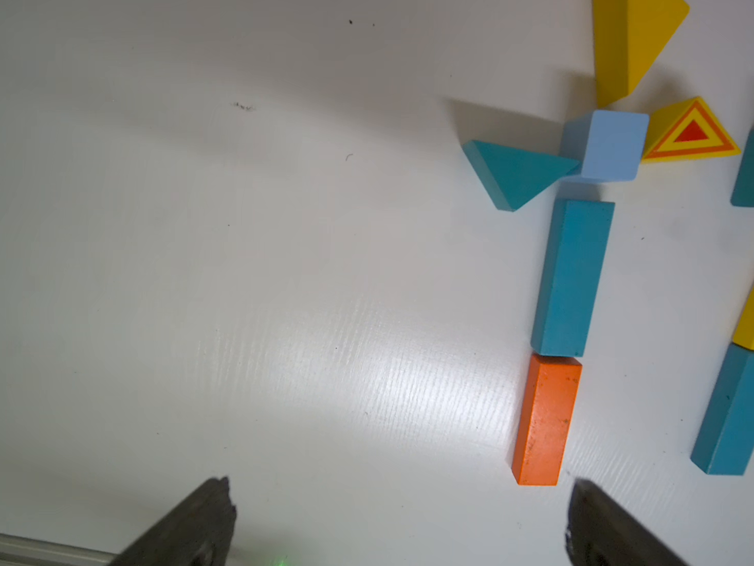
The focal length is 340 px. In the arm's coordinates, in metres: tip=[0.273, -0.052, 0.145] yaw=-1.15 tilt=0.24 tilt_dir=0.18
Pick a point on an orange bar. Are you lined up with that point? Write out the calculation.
Orange bar: at (553, 373)
Going straight down, the gripper lands at: (388, 332)
Error right in the image ≈ 0.106 m
Error up in the image ≈ -0.022 m
Image right, in the arm's axes = (cos(yaw), sin(yaw)) = (cos(-1.15), sin(-1.15)) = (0.408, -0.913)
Image up, in the arm's axes = (-sin(yaw), cos(yaw)) = (0.913, 0.408)
Move = error right × image right + error up × image up = 0.106 × (0.408, -0.913) + (-0.022) × (0.913, 0.408) = (0.023, -0.106) m
New position = tip + move = (0.273, -0.052) + (0.023, -0.106) = (0.296, -0.158) m
Distance to move = √(0.023² + (-0.106)²) = 0.108 m
Lined up (within 0.02 m)? 0.108 ≥ 0.02, so no
